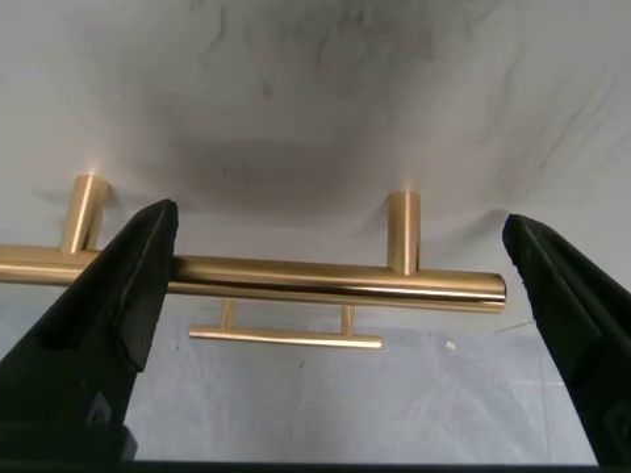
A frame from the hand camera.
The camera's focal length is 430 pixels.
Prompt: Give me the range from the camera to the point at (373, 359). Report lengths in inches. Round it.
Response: 19

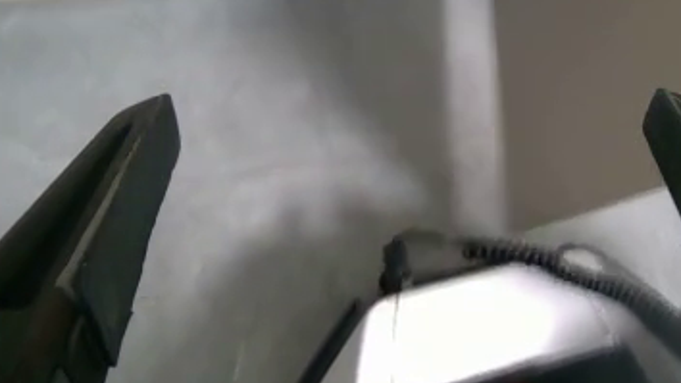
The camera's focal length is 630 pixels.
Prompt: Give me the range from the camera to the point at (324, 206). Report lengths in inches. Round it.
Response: 33

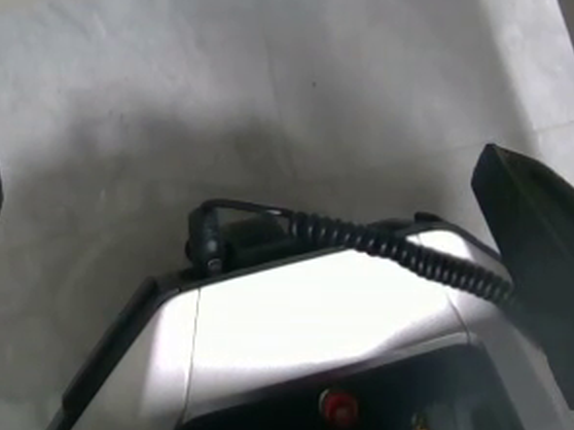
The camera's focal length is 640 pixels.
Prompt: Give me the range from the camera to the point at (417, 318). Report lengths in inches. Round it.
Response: 20

